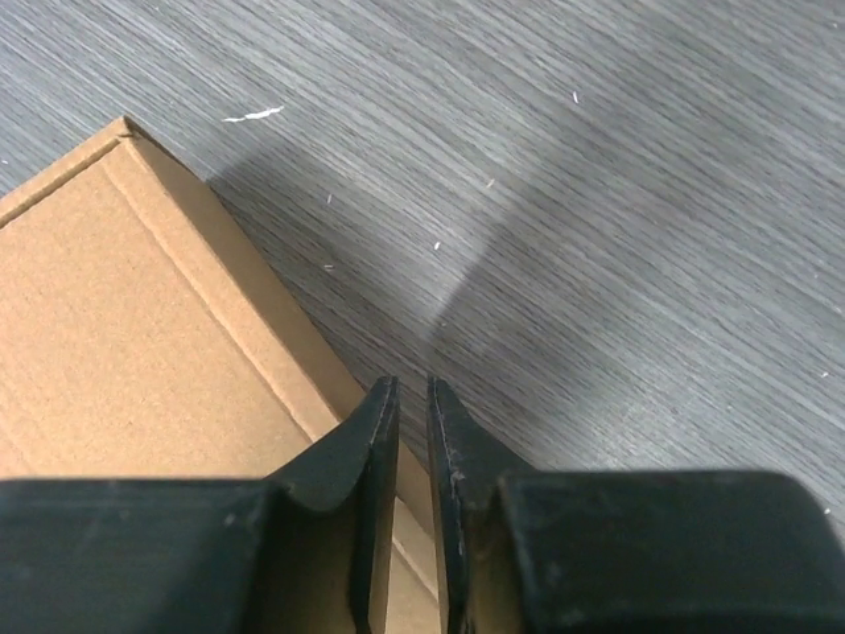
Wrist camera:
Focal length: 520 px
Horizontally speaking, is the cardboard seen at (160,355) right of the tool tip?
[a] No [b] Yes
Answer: [a]
